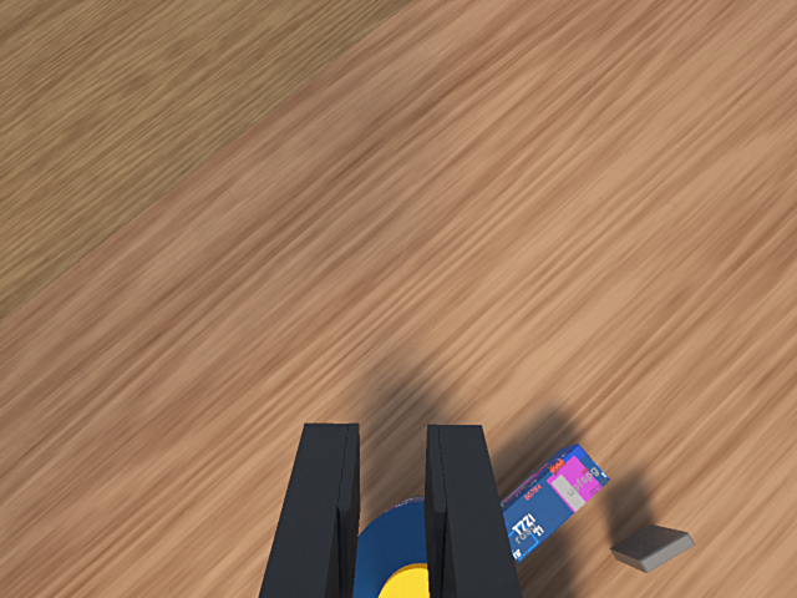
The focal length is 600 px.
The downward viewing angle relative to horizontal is 73°.
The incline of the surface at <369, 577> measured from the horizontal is 56°.
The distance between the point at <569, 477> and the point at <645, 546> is 52 mm.
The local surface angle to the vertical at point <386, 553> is 34°.
